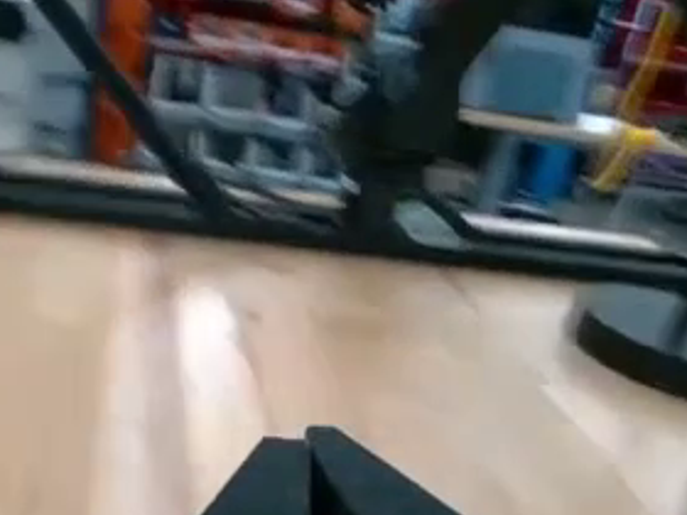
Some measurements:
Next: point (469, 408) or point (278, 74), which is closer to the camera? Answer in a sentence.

Comparing point (469, 408) with point (278, 74), the nearer to the camera is point (469, 408).

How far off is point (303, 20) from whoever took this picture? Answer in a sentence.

The distance between the camera and point (303, 20) comes out to 209 centimeters.

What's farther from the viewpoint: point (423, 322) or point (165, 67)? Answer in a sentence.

Out of point (423, 322) and point (165, 67), the one further from the camera is point (165, 67).

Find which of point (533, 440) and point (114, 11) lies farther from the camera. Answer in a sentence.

Comparing how far point (533, 440) and point (114, 11) are from the camera, the farther is point (114, 11).

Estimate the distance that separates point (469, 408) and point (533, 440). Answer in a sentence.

Point (533, 440) lies at a distance from point (469, 408) of about 4 centimeters.

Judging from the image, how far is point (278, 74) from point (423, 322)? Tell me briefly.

From point (278, 74) to point (423, 322) it is 164 centimeters.

